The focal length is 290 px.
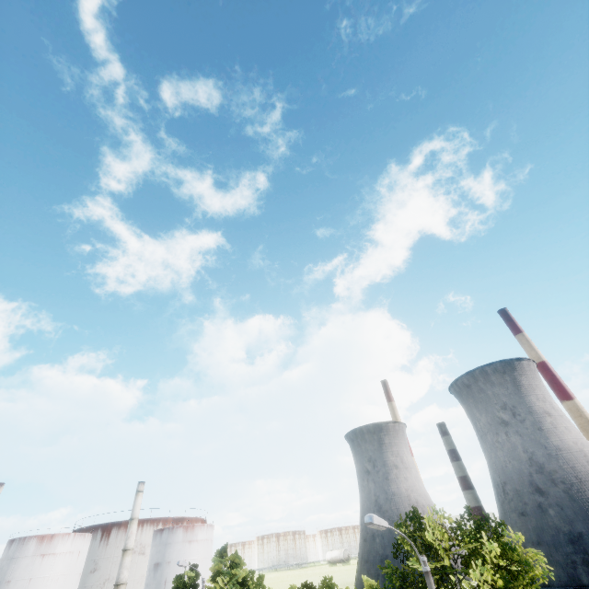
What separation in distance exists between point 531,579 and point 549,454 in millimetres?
77035

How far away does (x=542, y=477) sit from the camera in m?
64.6

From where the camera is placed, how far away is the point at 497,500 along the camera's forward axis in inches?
2874

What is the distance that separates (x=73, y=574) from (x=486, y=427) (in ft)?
312

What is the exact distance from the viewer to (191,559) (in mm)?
60250

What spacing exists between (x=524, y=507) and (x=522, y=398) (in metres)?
24.2

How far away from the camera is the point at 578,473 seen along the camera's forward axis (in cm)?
6234

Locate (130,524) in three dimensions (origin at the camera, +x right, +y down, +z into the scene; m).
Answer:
(-33.05, 46.20, 59.25)

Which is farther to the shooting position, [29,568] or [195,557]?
[195,557]

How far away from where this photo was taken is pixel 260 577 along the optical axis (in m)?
36.0

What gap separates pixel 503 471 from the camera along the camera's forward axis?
71438 millimetres

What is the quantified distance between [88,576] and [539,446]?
11972 centimetres

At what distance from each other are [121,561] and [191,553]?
42.3 feet

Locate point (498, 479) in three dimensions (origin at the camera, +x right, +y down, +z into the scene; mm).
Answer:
(50357, 45582, 72750)

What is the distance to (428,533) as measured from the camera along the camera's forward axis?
1470 cm

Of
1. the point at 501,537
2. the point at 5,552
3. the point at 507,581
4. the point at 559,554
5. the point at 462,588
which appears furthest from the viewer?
the point at 559,554

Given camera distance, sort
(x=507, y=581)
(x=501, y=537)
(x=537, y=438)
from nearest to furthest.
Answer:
(x=507, y=581)
(x=501, y=537)
(x=537, y=438)

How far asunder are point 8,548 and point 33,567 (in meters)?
6.58

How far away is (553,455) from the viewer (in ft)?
217

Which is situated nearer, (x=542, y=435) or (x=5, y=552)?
(x=5, y=552)

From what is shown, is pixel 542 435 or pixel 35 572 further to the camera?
pixel 542 435

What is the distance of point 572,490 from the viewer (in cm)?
6056

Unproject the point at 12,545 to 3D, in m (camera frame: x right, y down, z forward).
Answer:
(-48.88, 43.46, 51.03)
